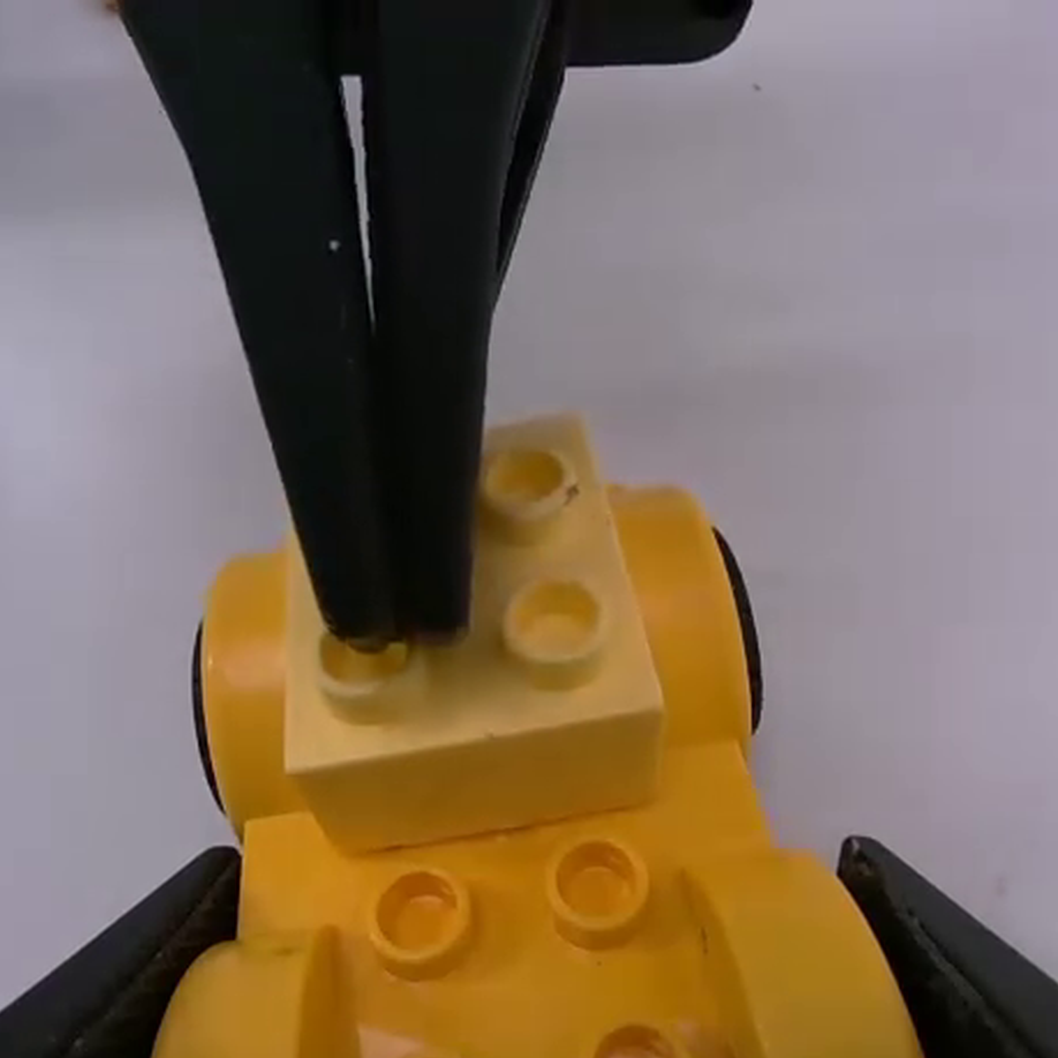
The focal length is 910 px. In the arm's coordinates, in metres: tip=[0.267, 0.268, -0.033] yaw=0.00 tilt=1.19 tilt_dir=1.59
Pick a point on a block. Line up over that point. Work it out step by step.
Block: at (522, 724)
Going straight down, the gripper lands at: (539, 895)
Offset right in the picture ≈ 0.001 m
Offset up in the picture ≈ 0.003 m
Picture right, in the arm's axes = (cos(yaw), sin(yaw)) = (cos(0.00), sin(0.00)) = (1.000, 0.000)
Picture up, in the arm's axes = (-sin(yaw), cos(yaw)) = (0.000, 1.000)
Move = offset right × picture right + offset up × picture up = 0.001 × (1.000, 0.000) + 0.003 × (0.000, 1.000) = (0.001, 0.003) m
Target = tip + move = (0.267, 0.268) + (0.001, 0.003) = (0.268, 0.271) m
Length of the move = √(0.001² + 0.003²) = 0.003 m
Lined up already (within 0.02 m)? 0.003 < 0.02, so yes
